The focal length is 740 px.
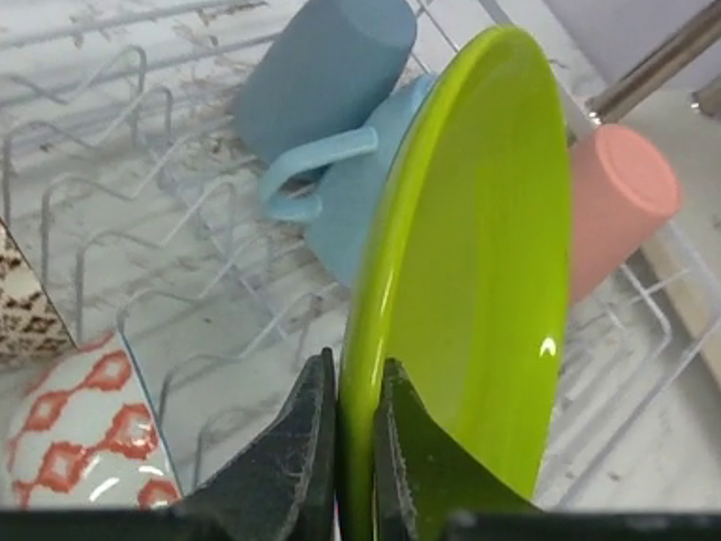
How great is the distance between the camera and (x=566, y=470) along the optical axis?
0.465 metres

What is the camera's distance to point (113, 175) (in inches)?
15.88

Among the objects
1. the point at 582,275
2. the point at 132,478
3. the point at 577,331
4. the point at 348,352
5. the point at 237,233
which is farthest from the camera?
the point at 577,331

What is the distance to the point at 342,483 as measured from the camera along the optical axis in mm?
113

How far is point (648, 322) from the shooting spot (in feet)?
1.898

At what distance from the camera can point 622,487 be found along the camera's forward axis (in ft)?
1.582

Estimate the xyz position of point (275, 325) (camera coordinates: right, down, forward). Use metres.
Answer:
(-0.047, 0.031, 0.409)

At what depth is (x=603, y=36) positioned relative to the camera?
2.346 feet

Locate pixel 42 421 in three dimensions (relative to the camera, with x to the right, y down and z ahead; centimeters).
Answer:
(-9.4, 4.5, 21.7)

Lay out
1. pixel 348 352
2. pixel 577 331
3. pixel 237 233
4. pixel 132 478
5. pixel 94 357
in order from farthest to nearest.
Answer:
pixel 577 331, pixel 237 233, pixel 94 357, pixel 132 478, pixel 348 352

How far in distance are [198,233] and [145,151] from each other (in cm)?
5.8

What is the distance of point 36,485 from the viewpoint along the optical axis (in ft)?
0.685

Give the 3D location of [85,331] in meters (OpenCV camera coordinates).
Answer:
(-0.133, 0.030, 0.356)

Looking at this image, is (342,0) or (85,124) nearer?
(342,0)

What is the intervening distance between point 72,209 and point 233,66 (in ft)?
0.525

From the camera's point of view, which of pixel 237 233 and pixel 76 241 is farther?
pixel 237 233

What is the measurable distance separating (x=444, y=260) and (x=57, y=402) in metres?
0.124

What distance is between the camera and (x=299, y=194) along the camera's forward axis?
1.320ft

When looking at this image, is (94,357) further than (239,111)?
No

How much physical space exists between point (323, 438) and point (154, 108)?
1.236ft

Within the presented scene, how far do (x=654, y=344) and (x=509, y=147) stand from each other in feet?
1.392

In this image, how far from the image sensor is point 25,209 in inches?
14.53

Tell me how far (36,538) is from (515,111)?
17.7 cm
